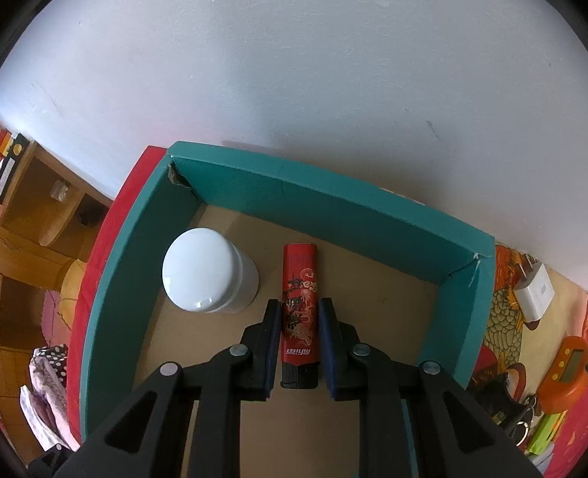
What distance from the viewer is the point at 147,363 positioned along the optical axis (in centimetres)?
12.6

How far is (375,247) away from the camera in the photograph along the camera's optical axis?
0.116 metres

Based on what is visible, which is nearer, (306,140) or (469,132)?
(469,132)

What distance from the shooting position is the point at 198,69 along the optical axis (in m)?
0.087

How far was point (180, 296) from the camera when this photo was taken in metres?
0.094

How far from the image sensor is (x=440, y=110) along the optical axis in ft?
0.227

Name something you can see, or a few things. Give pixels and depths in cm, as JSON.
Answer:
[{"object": "white-lidded jar", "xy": [205, 274], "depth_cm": 9.7}]

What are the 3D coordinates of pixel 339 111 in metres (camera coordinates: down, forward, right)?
(-0.058, 0.093, 0.020)

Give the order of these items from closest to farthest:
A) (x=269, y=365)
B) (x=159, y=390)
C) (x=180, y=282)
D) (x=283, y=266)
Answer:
1. (x=159, y=390)
2. (x=269, y=365)
3. (x=180, y=282)
4. (x=283, y=266)

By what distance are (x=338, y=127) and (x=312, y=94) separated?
0.022 meters

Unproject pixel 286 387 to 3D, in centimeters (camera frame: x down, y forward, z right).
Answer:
(7.8, 10.4, -0.4)

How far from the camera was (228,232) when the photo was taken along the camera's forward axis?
150mm

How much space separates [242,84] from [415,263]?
0.414 feet

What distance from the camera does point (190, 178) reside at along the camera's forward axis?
133 millimetres

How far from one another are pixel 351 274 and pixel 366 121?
83mm

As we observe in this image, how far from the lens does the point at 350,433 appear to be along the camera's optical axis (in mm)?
99

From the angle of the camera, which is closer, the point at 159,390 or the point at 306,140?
the point at 159,390

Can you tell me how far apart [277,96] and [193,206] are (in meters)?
0.096
